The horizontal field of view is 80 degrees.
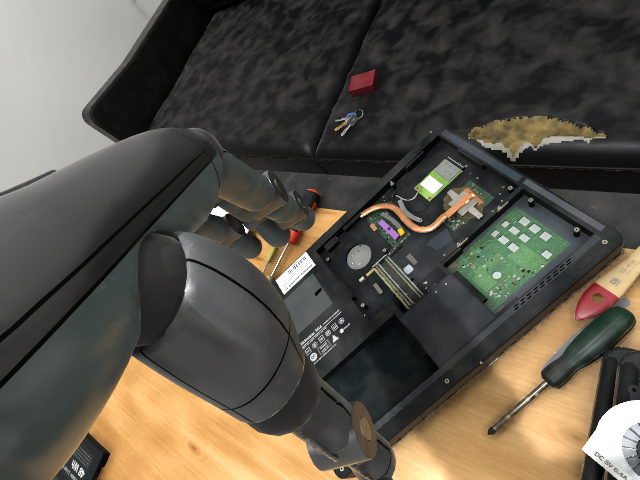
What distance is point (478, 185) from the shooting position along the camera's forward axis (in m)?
0.433

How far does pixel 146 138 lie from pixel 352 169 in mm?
757

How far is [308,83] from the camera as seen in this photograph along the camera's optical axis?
3.131 ft

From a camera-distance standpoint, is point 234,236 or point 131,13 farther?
point 131,13

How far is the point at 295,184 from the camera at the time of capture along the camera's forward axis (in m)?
0.623

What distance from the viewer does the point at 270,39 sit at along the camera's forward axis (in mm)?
1145

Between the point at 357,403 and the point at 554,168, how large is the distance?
1.893ft

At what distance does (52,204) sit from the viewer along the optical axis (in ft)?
0.238

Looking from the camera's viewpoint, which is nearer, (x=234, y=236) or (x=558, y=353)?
(x=234, y=236)

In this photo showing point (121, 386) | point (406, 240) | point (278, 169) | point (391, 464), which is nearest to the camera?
point (391, 464)

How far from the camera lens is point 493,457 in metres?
0.338

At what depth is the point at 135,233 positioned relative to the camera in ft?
0.267

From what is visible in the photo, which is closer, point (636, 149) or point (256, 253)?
point (256, 253)

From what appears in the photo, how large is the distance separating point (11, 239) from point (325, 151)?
2.614 feet

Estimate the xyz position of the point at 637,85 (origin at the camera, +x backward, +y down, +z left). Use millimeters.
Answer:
(-535, -215, -442)

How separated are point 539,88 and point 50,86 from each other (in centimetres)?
195.2

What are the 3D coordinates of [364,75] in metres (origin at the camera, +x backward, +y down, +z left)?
(-0.823, -0.353, -0.095)

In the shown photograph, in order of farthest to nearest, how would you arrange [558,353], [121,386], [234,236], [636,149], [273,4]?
[273,4]
[121,386]
[636,149]
[558,353]
[234,236]

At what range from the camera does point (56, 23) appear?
5.553 ft

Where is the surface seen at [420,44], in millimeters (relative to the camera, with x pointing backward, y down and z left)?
(-802, -408, -210)

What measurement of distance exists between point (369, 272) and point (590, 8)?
58.8 cm

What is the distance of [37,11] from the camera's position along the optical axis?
1.635 m

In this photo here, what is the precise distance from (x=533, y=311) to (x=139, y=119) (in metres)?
1.391
